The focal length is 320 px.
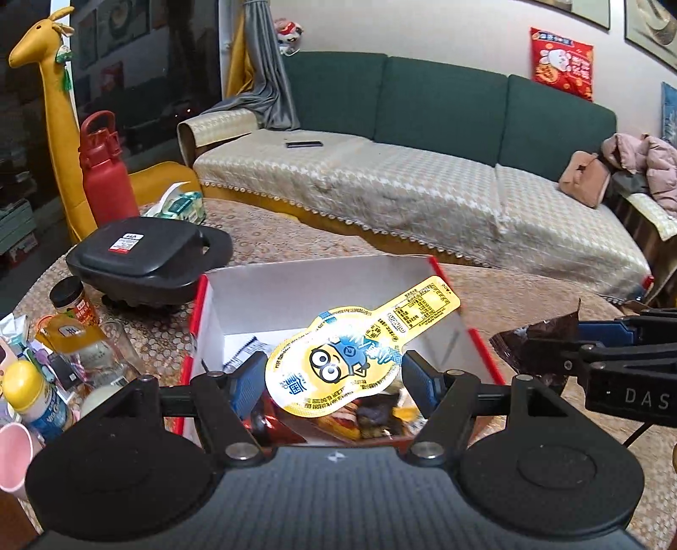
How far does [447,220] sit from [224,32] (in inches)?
64.98

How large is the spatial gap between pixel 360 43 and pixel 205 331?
1.75 metres

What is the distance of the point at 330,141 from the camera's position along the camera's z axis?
4.527ft

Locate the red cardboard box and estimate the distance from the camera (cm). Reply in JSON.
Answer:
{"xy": [457, 347], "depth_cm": 32.2}

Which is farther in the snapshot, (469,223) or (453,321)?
(469,223)

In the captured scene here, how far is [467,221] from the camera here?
3.107 ft

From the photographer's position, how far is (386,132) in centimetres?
144.9

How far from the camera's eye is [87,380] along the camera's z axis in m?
0.27

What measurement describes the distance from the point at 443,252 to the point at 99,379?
40.39 inches

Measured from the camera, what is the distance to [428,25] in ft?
3.90

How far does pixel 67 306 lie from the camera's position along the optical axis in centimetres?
34.4

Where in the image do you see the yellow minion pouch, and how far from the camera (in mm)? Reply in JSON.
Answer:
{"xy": [360, 360], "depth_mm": 151}

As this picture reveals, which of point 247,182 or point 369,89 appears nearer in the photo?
point 247,182

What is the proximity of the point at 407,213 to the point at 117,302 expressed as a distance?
88.0cm

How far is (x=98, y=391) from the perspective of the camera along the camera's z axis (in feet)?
0.80

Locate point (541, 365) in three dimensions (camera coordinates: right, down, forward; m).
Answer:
(0.118, 0.048, 0.149)

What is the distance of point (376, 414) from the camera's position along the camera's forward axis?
0.30m

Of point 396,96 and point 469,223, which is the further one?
point 396,96

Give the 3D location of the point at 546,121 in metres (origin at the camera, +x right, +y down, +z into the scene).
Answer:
(1.002, -0.758, 1.107)
